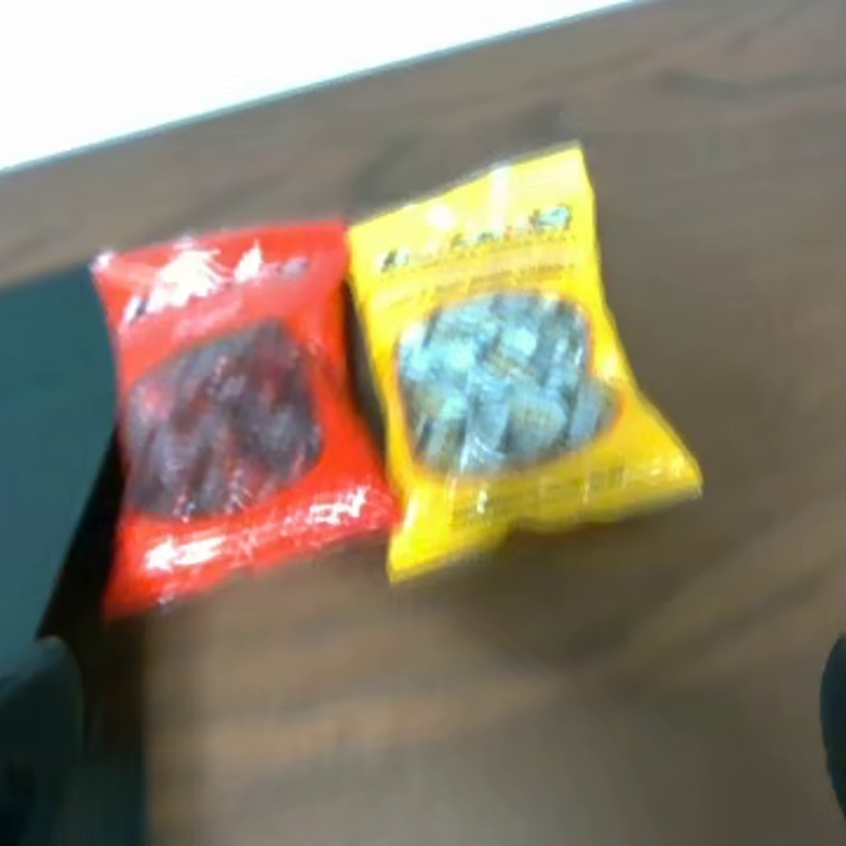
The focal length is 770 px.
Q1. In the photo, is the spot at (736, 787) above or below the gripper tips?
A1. In the photo, the spot at (736, 787) is below the gripper tips.

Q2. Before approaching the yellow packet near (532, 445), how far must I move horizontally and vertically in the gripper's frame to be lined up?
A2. The in-plane displacement from the gripper axis to the yellow packet near (532, 445) amounts to 33 mm to the right and 53 mm down.

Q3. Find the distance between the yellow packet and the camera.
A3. The camera is 278 mm from the yellow packet.

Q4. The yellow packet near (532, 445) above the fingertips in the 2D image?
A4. Yes.

